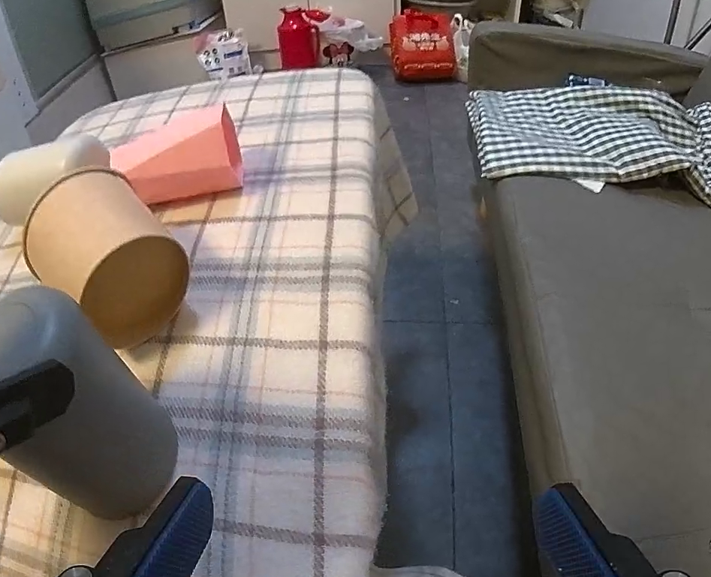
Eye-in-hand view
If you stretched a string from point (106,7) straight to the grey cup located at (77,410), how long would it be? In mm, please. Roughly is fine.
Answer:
2082mm.
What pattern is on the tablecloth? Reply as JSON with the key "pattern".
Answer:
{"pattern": "plaid"}
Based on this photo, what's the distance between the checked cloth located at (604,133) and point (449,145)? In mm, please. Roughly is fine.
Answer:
671mm.
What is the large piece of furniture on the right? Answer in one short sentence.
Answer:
It is a grey-brown sofa.
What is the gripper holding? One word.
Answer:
Nothing
